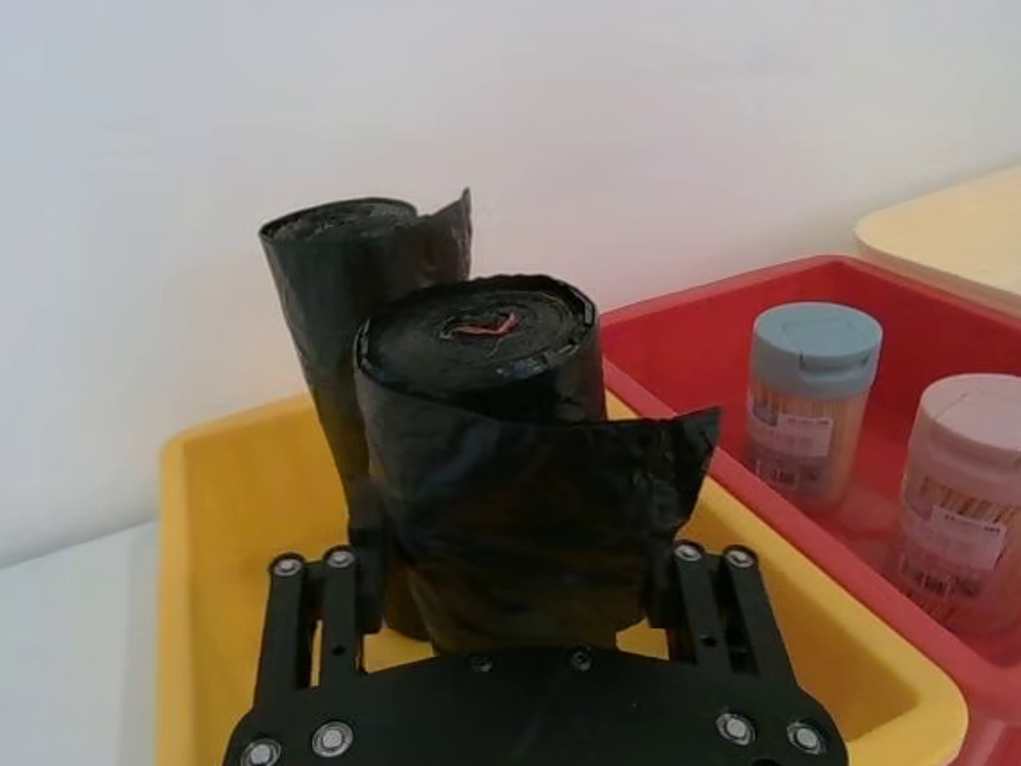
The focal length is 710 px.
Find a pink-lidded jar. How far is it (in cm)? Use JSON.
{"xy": [987, 482], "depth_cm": 21.8}
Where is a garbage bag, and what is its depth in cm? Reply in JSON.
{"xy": [534, 509], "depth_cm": 13.4}
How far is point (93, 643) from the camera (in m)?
0.30
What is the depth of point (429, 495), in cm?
13.9
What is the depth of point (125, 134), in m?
0.29
